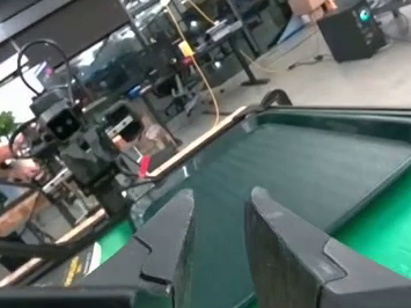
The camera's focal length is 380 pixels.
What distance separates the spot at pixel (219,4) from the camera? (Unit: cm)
522.1 centimetres.
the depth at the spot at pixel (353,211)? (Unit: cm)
35.2 centimetres, roughly.
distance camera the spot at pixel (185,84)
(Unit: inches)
That's 201.2 inches.
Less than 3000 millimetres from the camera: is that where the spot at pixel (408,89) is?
yes
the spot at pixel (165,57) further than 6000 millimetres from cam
no
